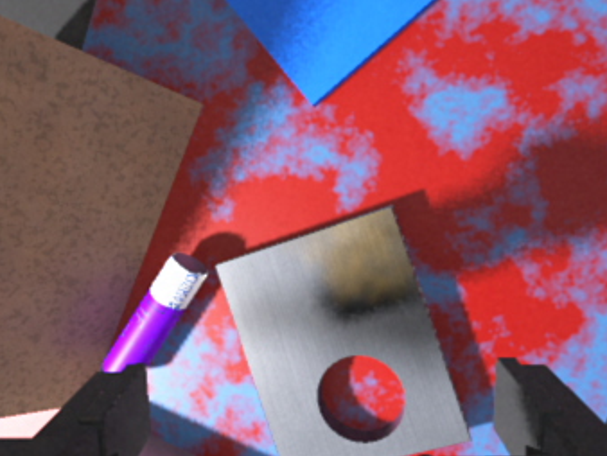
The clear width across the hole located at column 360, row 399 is 3.0 cm.
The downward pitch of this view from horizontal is 77 deg.
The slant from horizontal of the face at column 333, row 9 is 0 deg.
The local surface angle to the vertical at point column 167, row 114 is 29 deg.
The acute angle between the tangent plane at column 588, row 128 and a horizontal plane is 0 deg.
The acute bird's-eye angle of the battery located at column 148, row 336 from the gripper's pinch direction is 55 deg.
